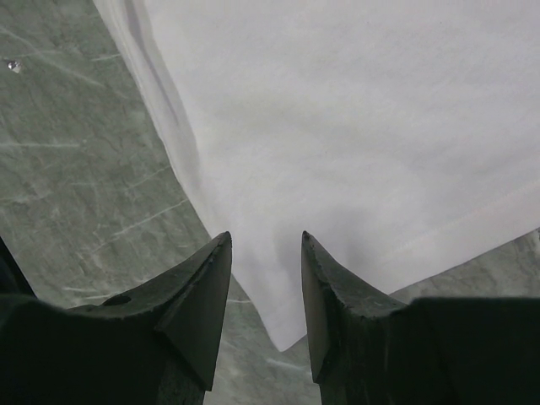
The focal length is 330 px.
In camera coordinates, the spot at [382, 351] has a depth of 4.5 cm.
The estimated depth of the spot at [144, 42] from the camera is 17.9 cm.
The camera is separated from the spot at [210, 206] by 19.9 cm.
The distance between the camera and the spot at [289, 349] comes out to 22.0 cm.
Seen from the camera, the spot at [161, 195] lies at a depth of 20.5 cm.
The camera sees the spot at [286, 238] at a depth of 20.0 cm.
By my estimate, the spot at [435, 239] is 19.1 cm from the camera.
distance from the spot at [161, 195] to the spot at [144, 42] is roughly 8.7 cm
